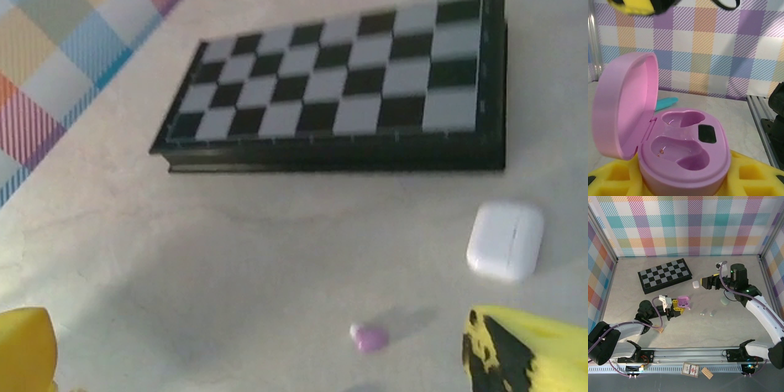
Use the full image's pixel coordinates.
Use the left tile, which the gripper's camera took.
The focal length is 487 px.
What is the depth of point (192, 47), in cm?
71.6
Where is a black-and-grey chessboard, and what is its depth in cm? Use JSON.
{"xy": [355, 92], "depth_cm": 46.2}
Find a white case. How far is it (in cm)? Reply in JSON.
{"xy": [505, 240], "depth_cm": 34.0}
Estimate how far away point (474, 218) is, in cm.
38.1
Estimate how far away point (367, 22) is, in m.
0.511
